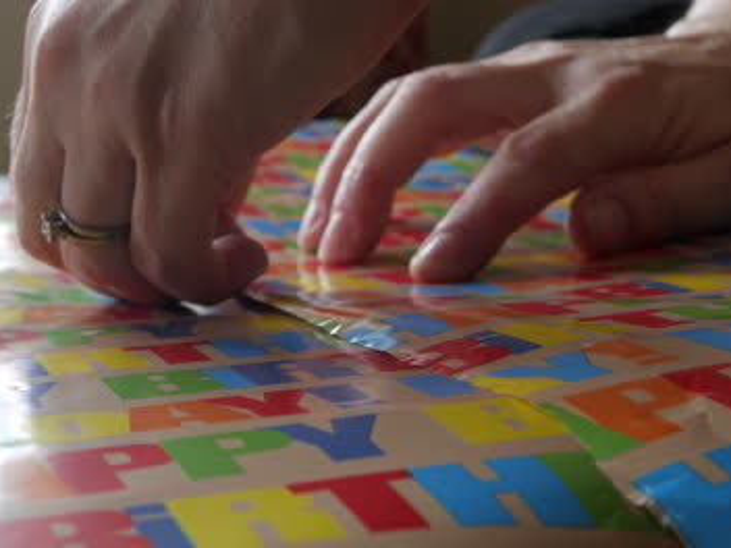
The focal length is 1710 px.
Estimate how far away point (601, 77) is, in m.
0.458
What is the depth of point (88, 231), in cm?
39.6
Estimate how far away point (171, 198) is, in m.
0.379
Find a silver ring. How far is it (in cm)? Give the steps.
Pixel: (77, 229)
Edges: (42, 223), (127, 235)
Size in the image = sqrt((127 - 42)^2 + (235 - 223)^2) = 86 px
Actual size ≈ 2.0 cm
Distance from the camera = focal length * actual size / size in the image = 1710 * 2.0 / 86 = 39.8 cm
